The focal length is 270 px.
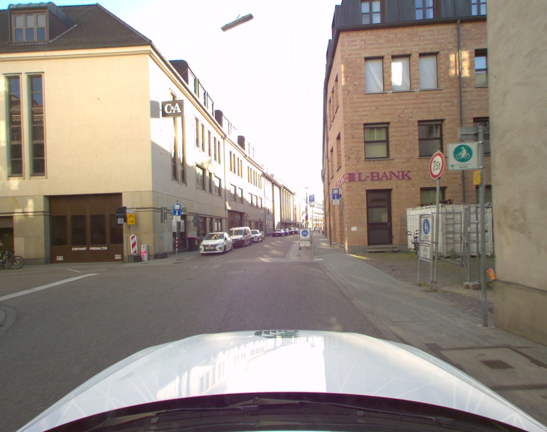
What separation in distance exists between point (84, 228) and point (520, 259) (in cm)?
1935

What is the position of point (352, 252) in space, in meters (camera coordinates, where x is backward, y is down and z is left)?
(-15.31, 2.04, -4.46)

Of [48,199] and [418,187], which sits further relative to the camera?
[48,199]

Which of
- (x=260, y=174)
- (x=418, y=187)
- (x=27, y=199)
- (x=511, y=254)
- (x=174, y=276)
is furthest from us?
(x=260, y=174)

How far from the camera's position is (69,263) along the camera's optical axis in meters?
16.2

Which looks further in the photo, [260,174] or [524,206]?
[260,174]

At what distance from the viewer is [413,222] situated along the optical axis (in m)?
14.1

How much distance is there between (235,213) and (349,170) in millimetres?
22453

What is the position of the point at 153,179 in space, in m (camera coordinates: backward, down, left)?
(-16.17, -2.10, 7.10)

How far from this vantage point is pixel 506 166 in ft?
12.3

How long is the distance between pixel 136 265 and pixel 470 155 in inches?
533

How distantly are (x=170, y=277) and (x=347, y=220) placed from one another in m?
10.2

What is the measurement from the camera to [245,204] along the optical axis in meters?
38.9

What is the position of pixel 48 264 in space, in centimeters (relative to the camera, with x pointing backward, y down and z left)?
(-1631, 289, 1362)

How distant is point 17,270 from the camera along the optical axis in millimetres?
13731

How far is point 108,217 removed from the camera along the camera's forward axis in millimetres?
16470

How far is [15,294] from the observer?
7.70 metres

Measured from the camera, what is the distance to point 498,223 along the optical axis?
3.88 metres

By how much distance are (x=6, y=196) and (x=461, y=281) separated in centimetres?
2311

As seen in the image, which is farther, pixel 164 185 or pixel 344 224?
pixel 164 185

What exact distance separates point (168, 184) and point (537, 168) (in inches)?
702

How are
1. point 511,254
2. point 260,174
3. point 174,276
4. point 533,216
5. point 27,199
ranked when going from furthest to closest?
point 260,174, point 27,199, point 174,276, point 511,254, point 533,216

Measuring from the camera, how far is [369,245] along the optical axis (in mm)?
15366
